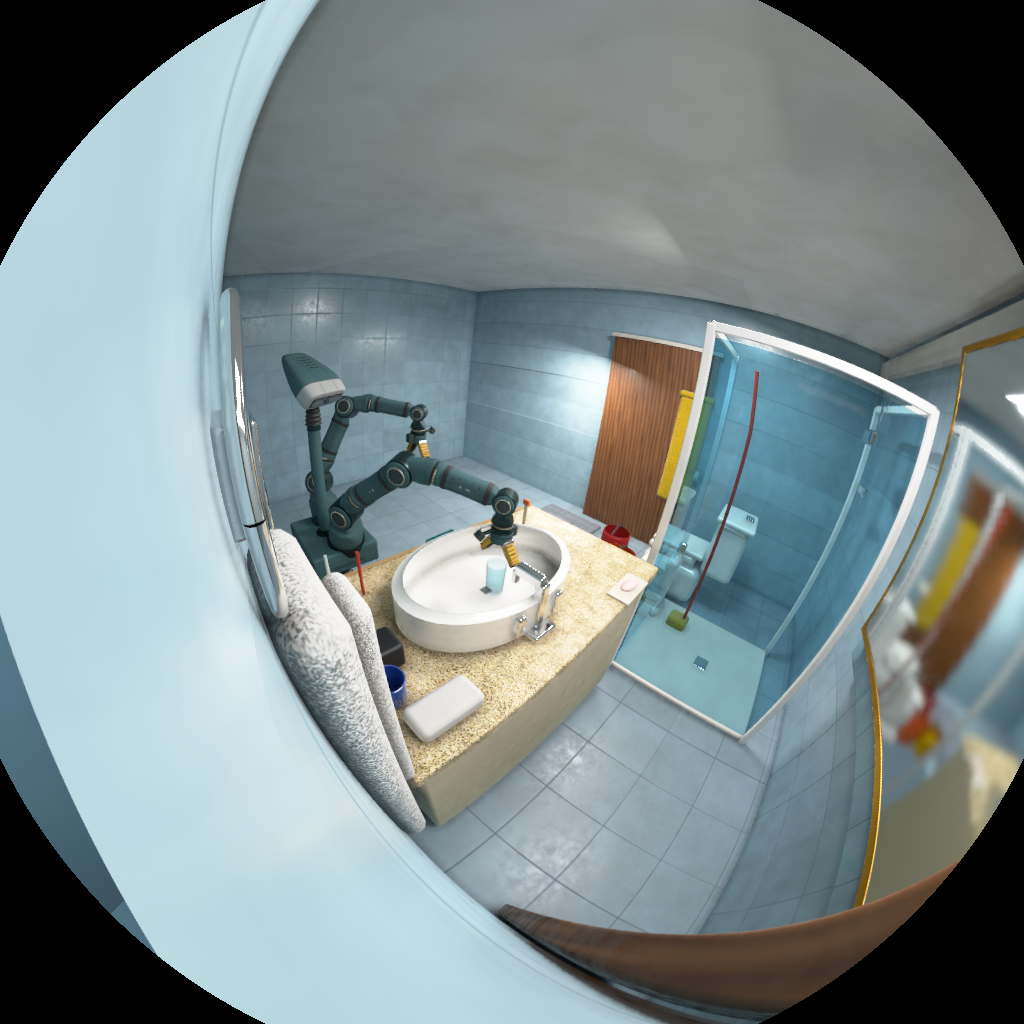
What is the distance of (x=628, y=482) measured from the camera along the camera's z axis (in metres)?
3.451

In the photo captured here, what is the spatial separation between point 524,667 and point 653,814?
1.211 m

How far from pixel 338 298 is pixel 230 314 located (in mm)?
4023

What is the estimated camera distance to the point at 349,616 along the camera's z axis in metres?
0.327

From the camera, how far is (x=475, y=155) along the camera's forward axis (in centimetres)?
82.4

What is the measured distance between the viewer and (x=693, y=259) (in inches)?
61.63

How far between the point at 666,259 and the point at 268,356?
3.723 meters

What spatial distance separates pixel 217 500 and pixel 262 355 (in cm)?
382.3

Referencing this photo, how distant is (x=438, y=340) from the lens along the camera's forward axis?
13.683 ft

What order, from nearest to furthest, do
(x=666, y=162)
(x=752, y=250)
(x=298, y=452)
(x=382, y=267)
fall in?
(x=666, y=162) < (x=752, y=250) < (x=382, y=267) < (x=298, y=452)

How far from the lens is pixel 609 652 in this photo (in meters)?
1.576

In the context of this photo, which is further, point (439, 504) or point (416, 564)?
point (439, 504)

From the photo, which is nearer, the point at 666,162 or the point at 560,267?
the point at 666,162

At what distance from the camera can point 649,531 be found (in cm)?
342.0

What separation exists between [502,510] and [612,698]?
59.15 inches

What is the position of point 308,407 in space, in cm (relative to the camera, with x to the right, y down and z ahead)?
(-71.3, -36.6, 101.7)

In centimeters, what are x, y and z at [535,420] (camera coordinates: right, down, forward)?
(29.6, -115.4, 421.1)

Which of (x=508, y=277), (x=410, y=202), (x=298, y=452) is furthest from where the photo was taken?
(x=298, y=452)

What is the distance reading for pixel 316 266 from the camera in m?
2.381

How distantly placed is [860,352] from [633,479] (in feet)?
8.741

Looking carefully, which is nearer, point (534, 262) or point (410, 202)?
point (410, 202)

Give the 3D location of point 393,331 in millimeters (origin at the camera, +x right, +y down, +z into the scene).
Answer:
(-1461, -2225, 3648)

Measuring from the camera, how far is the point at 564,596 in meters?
1.233
